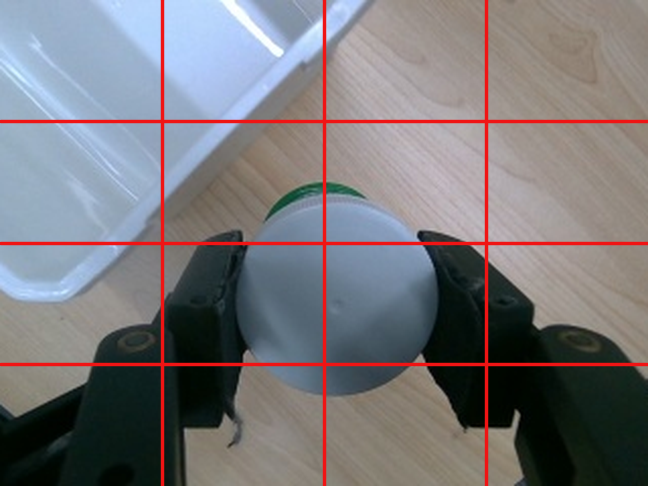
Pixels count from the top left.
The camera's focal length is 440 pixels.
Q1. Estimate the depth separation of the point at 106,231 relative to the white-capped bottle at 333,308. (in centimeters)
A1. approximately 17.4 cm

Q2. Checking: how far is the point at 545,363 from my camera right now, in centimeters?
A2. approximately 6.8 cm

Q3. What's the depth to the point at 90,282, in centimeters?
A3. approximately 14.5 cm

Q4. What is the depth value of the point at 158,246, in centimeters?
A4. approximately 26.8 cm

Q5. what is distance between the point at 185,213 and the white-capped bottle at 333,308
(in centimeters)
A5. approximately 20.2 cm

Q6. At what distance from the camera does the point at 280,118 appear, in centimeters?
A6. approximately 25.8 cm

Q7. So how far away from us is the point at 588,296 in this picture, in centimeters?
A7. approximately 28.4 cm

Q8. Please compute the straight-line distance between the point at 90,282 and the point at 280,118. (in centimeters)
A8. approximately 15.2 cm

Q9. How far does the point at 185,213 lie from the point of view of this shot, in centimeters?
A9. approximately 26.5 cm

